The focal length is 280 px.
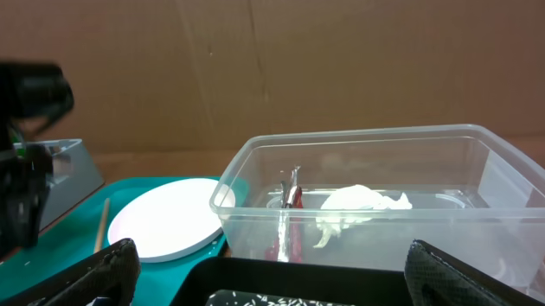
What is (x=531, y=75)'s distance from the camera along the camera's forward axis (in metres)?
0.49

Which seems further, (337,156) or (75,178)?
(75,178)

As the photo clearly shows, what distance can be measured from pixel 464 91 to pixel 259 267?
0.50 m

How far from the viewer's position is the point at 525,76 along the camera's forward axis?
1.621 feet

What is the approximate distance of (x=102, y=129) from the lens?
0.75 metres

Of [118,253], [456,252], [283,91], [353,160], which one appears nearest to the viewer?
[118,253]

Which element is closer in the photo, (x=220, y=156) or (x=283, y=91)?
(x=283, y=91)

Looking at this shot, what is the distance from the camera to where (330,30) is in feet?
1.72

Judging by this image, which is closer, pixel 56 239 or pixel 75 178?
pixel 56 239

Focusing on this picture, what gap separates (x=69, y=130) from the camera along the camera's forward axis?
2.532 feet

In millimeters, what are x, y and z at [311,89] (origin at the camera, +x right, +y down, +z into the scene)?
(82, -132, 582)

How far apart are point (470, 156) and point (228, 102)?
0.46m

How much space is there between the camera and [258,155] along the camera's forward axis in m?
0.42

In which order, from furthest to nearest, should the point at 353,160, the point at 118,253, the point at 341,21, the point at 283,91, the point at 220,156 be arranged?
the point at 220,156, the point at 283,91, the point at 341,21, the point at 353,160, the point at 118,253

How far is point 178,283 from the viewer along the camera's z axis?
323 mm

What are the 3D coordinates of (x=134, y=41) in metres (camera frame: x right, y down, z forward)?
(-0.305, -0.246, 0.614)

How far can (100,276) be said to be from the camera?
0.07 metres

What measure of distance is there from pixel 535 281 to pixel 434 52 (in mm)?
394

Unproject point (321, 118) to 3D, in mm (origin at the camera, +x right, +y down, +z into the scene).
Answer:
(106, -74, 607)

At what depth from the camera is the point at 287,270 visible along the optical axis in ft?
0.91

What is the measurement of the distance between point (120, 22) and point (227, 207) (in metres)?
0.53

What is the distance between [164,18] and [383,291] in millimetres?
613

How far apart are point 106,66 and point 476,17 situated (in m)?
0.76
